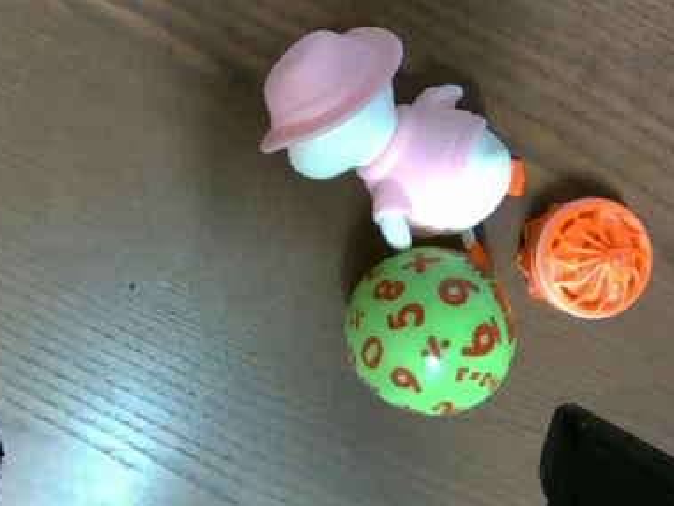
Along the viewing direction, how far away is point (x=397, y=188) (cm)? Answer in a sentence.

Seen from the camera, point (x=397, y=188) lies at a depth of 23.3 centimeters.

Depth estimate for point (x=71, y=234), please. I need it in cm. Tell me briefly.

The distance from the camera to point (x=71, y=234) is 24.3 centimeters.

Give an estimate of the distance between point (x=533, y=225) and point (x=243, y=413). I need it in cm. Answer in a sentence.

The segment joining point (x=533, y=225) and point (x=243, y=413) has a length of 15.8 centimeters.

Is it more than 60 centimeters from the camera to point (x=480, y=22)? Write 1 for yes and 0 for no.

0

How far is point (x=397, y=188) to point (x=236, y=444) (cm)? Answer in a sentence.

Point (x=236, y=444) lies at a distance from point (x=397, y=188) of about 13.7 centimeters.

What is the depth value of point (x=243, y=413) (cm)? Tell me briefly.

Point (x=243, y=413) appears at a camera distance of 26.2 centimeters.

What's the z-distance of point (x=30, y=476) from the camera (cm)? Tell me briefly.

The distance between the lens and point (x=30, y=476) is 24.5 centimeters.

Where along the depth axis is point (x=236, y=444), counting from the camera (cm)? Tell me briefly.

The z-distance from the camera to point (x=236, y=444) is 26.3 centimeters.

